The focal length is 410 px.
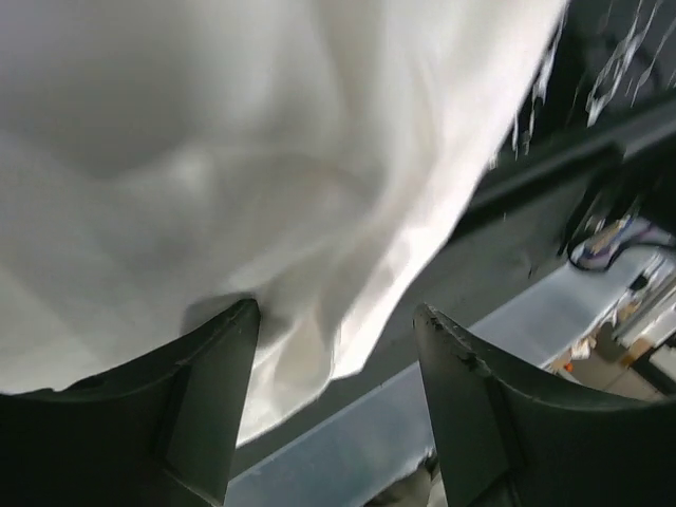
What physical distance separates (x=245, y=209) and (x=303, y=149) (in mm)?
25

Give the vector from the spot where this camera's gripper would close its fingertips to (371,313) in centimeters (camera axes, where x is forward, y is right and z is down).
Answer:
(3.7, 1.6, 0.6)

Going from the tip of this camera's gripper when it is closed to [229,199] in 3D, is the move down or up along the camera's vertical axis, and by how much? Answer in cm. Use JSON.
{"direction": "up", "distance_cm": 3.6}

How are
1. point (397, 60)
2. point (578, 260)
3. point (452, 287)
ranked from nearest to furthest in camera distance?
1. point (397, 60)
2. point (452, 287)
3. point (578, 260)

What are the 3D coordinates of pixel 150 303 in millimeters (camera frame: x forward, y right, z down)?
(128, -59, 14)

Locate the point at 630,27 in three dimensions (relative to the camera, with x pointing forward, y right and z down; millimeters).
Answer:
(180, 128, -101)

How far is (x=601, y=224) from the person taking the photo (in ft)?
1.06

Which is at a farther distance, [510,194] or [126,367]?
[510,194]

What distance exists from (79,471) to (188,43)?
0.08 m

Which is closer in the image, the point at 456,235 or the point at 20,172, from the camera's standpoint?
the point at 20,172

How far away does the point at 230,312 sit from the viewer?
12.6 cm

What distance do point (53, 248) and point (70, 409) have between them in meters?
0.07

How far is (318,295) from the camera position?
164 millimetres

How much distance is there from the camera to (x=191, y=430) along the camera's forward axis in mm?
87

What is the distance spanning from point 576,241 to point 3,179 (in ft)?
1.13

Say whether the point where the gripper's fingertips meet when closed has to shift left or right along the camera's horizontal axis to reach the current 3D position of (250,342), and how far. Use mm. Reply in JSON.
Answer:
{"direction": "left", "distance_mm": 28}

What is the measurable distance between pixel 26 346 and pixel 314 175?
0.10 meters

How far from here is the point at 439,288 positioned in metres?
0.24

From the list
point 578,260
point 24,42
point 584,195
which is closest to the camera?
point 24,42

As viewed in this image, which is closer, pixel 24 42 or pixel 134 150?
pixel 24 42

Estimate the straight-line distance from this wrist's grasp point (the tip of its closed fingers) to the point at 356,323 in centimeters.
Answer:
3.7

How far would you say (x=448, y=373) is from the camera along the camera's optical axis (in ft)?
0.34

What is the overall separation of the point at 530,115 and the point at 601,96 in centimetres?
5.8

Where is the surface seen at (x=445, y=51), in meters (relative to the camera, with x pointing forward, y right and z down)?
(0.127, 0.033, -0.064)

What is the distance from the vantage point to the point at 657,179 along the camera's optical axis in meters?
0.31

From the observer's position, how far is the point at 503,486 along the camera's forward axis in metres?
0.07

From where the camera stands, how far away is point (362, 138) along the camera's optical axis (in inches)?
5.12
